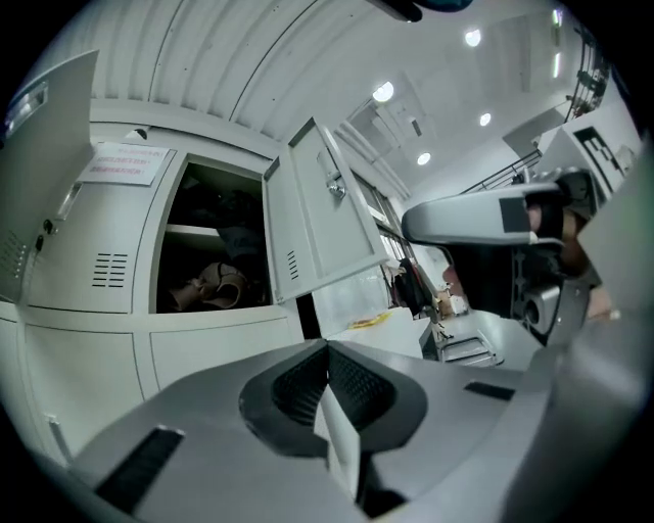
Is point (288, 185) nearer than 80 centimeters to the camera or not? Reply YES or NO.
YES.
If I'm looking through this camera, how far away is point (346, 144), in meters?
The depth is 3.297 meters.
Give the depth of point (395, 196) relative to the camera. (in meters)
Roughly 5.410 meters from the viewpoint.
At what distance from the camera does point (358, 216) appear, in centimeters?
It's 21.7 centimeters away.
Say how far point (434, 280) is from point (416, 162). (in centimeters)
~413.0 centimeters
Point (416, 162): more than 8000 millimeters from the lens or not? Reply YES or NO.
NO.
